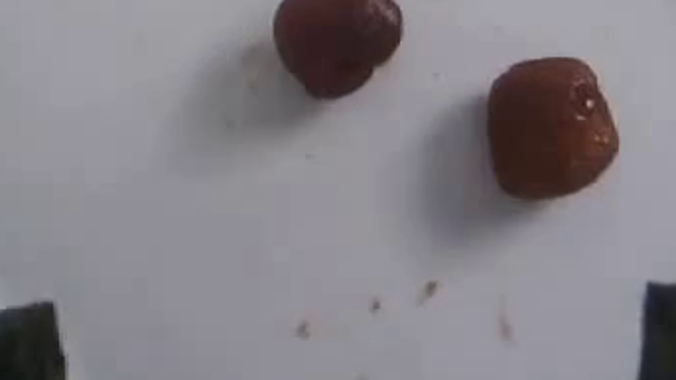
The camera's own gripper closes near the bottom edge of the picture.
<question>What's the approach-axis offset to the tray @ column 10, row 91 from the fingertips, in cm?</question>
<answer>Around 10 cm</answer>
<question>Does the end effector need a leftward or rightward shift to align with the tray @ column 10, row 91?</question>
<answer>Left</answer>
